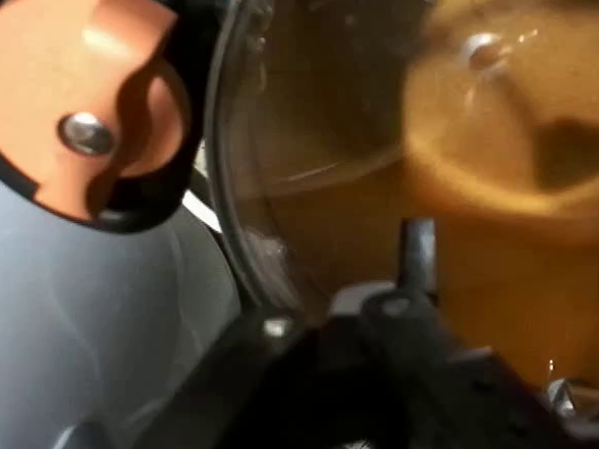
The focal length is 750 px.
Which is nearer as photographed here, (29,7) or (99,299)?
(29,7)

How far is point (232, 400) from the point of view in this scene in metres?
0.103

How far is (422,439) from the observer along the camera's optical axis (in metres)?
0.101

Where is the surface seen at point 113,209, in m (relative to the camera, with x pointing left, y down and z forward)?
(0.047, -0.004, 0.202)

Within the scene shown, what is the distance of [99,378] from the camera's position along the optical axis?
352 mm

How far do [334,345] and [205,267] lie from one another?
336mm

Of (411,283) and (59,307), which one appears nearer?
(411,283)

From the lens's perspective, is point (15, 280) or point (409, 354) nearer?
point (409, 354)

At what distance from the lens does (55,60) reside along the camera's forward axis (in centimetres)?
17.4

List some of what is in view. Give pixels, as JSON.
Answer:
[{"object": "glass lid", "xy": [581, 64]}]

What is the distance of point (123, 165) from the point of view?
0.190 meters

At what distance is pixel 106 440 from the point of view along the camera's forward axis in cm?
33.6

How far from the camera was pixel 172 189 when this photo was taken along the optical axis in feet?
0.674

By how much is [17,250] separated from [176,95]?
0.680ft

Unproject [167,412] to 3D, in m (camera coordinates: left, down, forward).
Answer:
(0.017, 0.024, 0.103)

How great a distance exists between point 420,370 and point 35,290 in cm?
28.4

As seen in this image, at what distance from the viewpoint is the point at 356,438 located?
0.404 feet

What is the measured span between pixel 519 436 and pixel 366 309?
43mm
